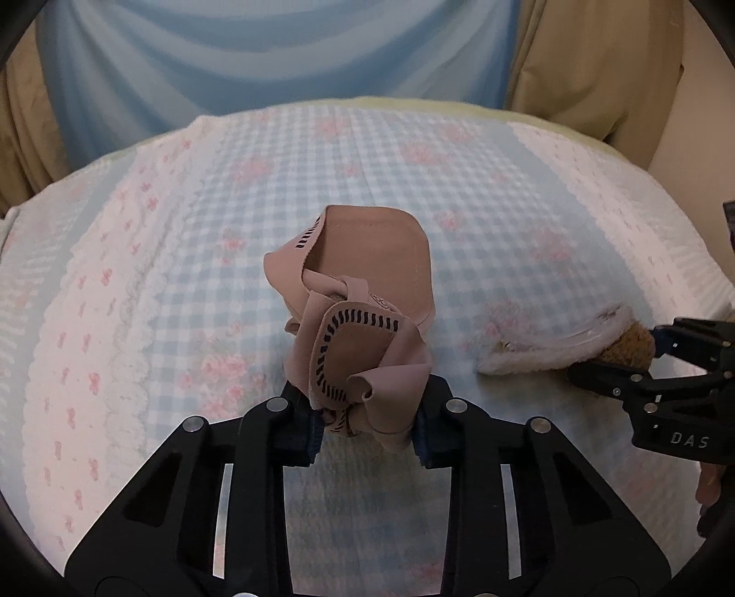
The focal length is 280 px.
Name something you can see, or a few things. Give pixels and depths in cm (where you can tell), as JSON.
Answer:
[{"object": "pouch", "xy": [551, 345]}, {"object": "blue curtain", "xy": [276, 55], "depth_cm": 36.2}]

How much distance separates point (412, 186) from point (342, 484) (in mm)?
188

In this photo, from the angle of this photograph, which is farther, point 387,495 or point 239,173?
point 239,173

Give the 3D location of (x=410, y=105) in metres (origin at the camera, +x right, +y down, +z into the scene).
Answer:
(0.058, -0.243, 0.310)

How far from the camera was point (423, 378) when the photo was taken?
84mm

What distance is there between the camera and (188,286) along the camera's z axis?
0.461 ft

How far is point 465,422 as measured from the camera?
7.2 cm

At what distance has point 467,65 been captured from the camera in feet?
1.425

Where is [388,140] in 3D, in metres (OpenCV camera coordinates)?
(0.021, -0.137, 0.233)

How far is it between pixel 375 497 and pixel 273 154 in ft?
0.840

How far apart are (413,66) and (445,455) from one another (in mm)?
620

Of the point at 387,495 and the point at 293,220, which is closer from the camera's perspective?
the point at 387,495

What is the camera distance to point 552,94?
376 millimetres

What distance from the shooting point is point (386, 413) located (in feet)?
0.256

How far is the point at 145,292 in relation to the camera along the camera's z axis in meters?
0.137

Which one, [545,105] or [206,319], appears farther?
[545,105]

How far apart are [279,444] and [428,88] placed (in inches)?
25.08

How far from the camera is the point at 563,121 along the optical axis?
415 millimetres
